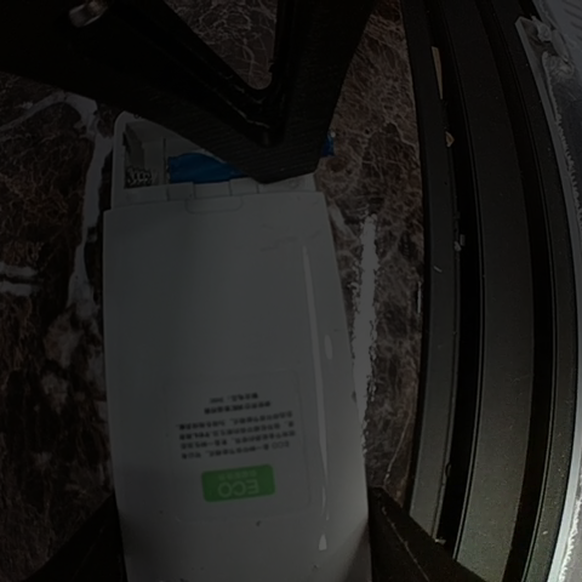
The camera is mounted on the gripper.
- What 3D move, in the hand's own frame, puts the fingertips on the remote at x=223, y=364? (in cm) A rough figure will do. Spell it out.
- left: one centimetre, up: four centimetres, forward: one centimetre
